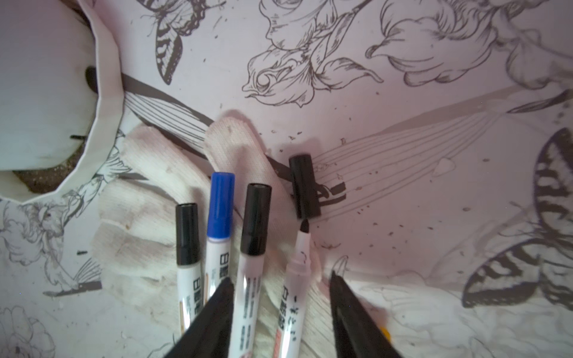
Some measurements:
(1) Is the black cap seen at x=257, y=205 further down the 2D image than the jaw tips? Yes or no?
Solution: no
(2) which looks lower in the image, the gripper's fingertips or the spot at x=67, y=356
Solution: the spot at x=67, y=356
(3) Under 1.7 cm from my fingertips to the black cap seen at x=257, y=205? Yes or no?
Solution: no
